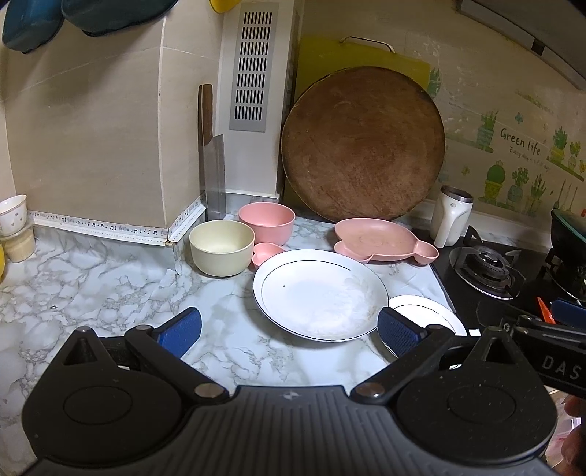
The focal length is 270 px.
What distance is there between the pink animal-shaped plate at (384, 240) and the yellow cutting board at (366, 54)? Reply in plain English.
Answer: The real-world distance between the pink animal-shaped plate at (384, 240) and the yellow cutting board at (366, 54) is approximately 446 millimetres.
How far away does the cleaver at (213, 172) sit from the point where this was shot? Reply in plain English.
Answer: The range from the camera to the cleaver at (213, 172) is 530 millimetres.
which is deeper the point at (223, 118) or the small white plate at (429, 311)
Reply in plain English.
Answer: Out of the point at (223, 118) and the small white plate at (429, 311), the one further from the camera is the point at (223, 118).
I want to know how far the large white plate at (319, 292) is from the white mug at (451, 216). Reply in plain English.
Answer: The Euclidean distance from the large white plate at (319, 292) to the white mug at (451, 216) measures 351 millimetres.
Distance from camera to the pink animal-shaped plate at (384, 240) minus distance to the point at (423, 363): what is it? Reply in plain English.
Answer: The range offset of the pink animal-shaped plate at (384, 240) beyond the point at (423, 363) is 526 millimetres.
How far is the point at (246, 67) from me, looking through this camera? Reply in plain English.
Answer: As far as I can tell, the point at (246, 67) is 478 millimetres from the camera.
